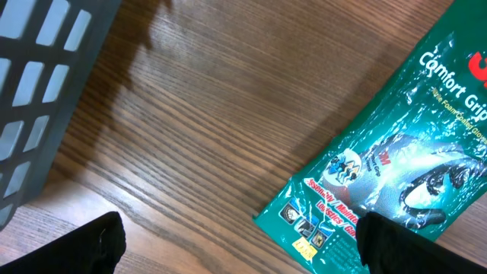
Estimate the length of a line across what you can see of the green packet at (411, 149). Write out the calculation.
True size: about 12.1 cm
Edge pixels: (366, 107), (469, 203)
Size in the image = sqrt((469 - 366)^2 + (203 - 107)^2) = 141 px
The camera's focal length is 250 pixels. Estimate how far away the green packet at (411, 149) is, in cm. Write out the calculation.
Depth = focal length * true size / size in the image = 250 * 12.1 / 141 = 21.5 cm
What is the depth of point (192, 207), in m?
0.225
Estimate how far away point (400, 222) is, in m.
0.205
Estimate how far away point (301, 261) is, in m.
0.212
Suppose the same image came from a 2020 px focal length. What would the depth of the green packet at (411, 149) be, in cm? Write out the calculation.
Depth = focal length * true size / size in the image = 2020 * 12.1 / 141 = 173.3 cm
